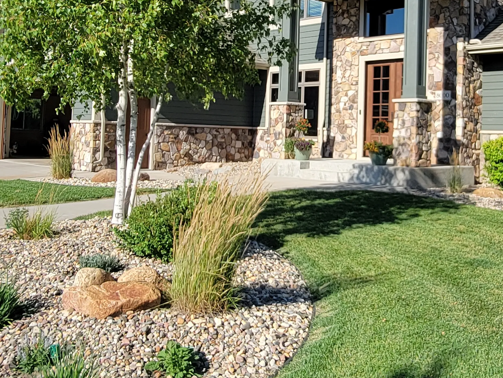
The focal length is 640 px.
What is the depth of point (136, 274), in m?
5.082
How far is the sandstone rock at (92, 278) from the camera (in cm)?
500.4
